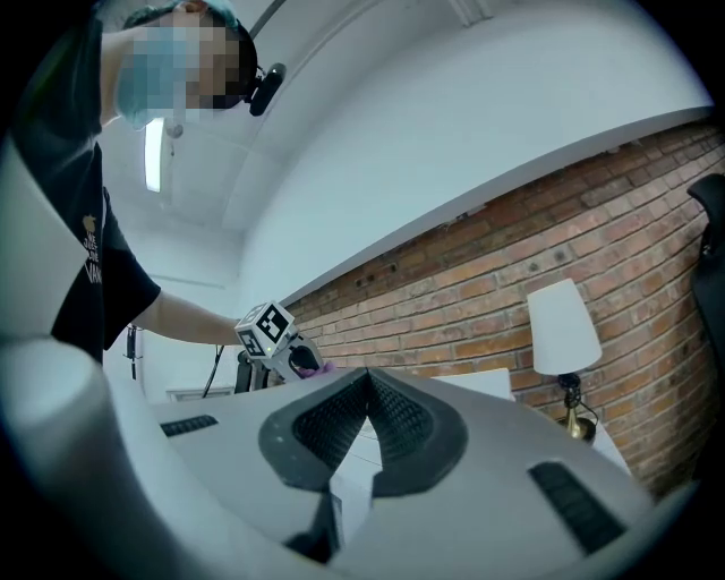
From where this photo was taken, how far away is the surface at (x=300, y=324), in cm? Roughly 111.9 cm.
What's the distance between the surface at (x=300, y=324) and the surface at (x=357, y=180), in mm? Roughly 947 mm.
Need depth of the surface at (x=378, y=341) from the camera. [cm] Roughly 68.0 cm.
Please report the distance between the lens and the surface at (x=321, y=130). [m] Roughly 1.140 m.
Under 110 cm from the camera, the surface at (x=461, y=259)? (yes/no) Yes.
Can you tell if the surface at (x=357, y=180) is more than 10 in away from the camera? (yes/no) Yes.
